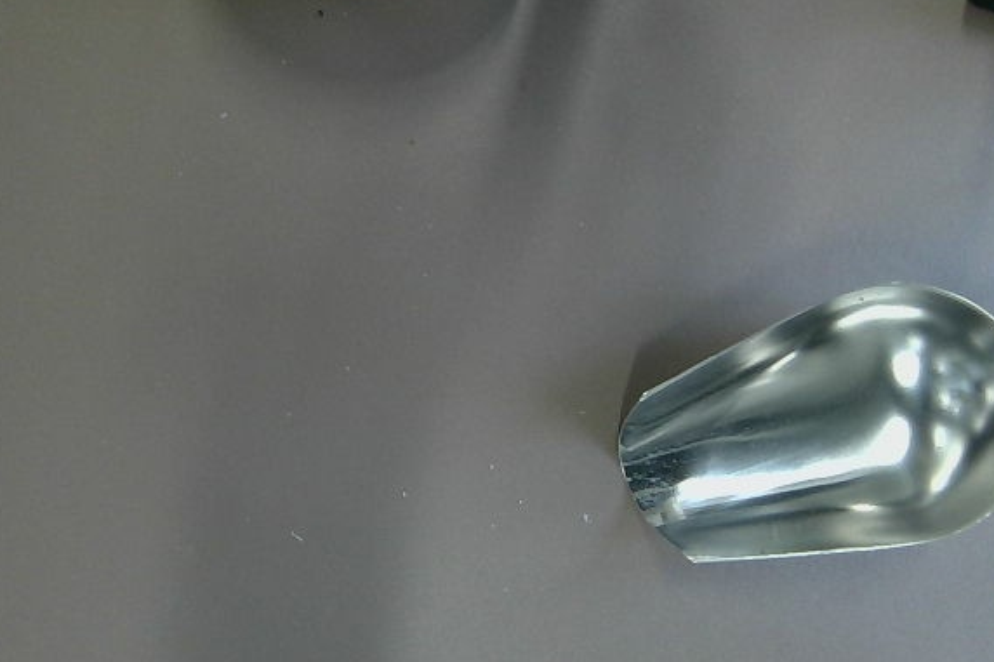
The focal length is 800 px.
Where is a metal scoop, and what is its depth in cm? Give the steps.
Position in the image: (836, 421)
Edges: (822, 303), (844, 551)
Size in the image = √((844 − 822)² + (551 − 303)²) = 249 px
Actual size ≈ 9.9 cm
Distance = focal length × actual size ÷ size in the image = 800 × 9.9 ÷ 249 = 31.8 cm
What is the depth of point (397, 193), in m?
0.330
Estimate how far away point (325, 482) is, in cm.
32.8
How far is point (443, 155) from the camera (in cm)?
33.1
